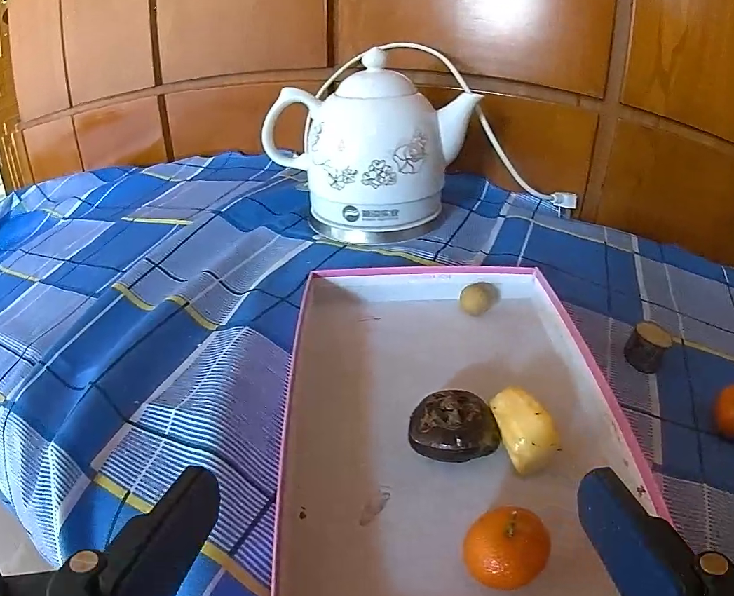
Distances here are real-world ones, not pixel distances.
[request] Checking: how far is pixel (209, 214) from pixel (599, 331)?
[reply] 16.7in
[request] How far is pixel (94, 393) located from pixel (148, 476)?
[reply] 3.0in
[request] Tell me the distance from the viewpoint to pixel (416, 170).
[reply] 16.0in
